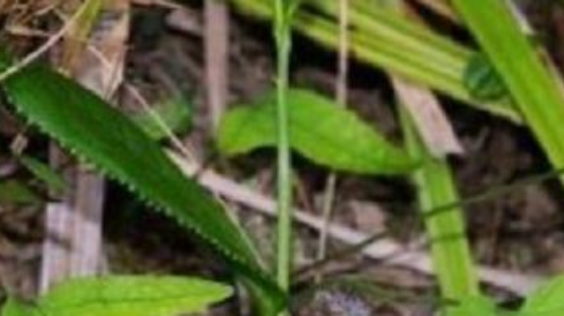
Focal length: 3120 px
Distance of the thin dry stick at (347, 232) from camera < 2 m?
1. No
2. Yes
2
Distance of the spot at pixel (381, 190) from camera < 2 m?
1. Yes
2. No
1
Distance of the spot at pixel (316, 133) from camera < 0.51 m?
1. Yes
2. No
2
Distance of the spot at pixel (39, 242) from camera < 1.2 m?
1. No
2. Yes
2
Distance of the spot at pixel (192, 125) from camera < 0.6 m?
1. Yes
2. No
2
